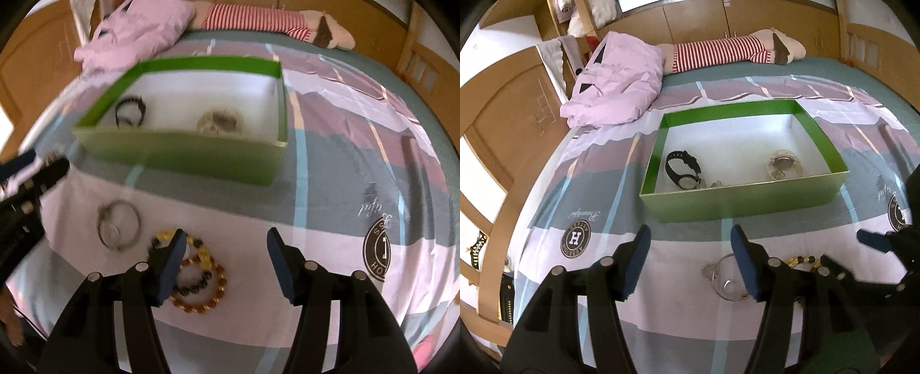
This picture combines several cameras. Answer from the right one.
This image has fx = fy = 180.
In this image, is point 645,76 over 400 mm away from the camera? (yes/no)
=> Yes.
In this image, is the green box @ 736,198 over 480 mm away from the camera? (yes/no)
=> No.
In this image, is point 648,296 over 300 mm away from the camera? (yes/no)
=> No.
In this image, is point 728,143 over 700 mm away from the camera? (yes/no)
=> No.
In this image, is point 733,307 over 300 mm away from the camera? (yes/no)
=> No.
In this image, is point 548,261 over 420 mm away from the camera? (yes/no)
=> No.
